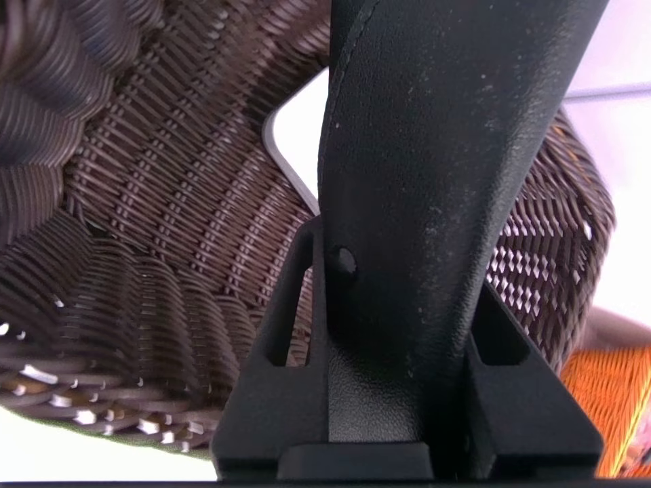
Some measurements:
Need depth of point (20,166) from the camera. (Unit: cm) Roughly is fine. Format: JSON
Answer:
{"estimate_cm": 15}
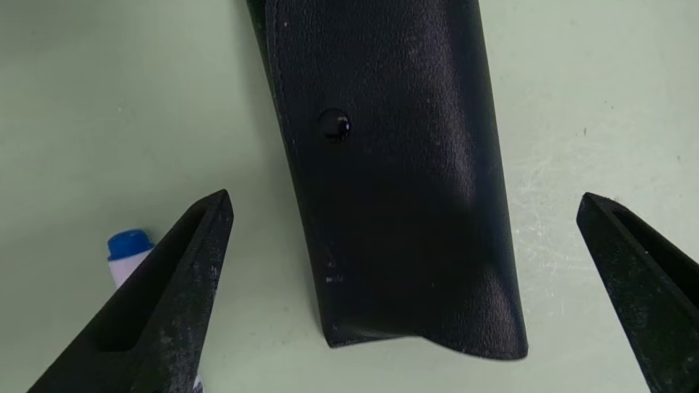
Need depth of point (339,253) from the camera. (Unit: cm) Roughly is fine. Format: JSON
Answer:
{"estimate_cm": 15}
